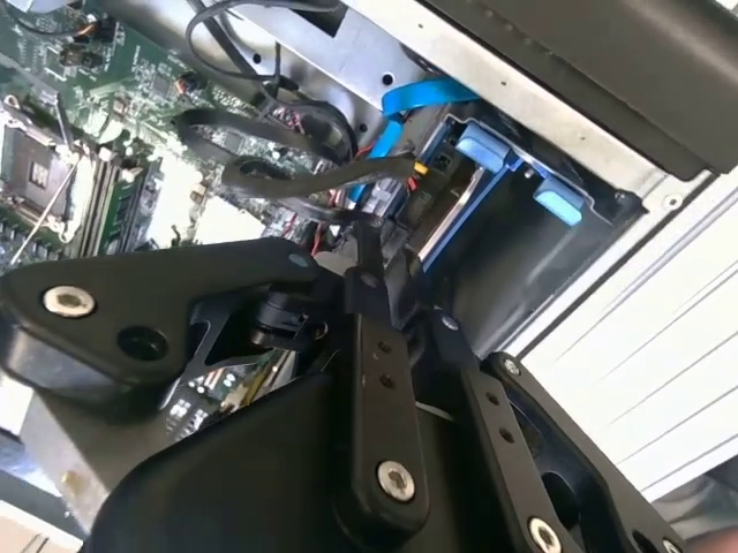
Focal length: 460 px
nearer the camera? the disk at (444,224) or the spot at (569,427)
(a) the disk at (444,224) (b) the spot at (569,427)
b
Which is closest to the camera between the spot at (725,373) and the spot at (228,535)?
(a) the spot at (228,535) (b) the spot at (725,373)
a
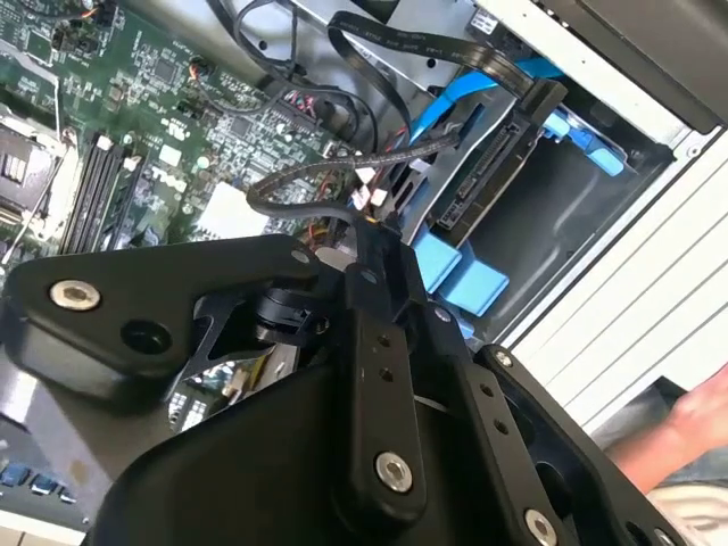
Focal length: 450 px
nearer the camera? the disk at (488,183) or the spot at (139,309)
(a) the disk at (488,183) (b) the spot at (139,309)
b
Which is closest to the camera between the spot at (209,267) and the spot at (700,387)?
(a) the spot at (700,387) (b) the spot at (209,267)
b
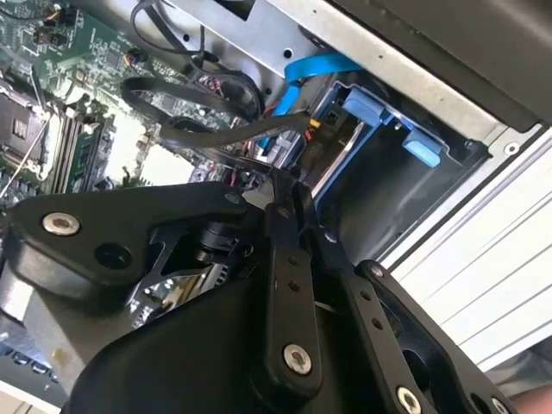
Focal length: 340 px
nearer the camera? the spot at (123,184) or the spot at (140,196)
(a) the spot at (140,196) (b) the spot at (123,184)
a
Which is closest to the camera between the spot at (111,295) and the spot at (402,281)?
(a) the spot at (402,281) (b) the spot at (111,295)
b
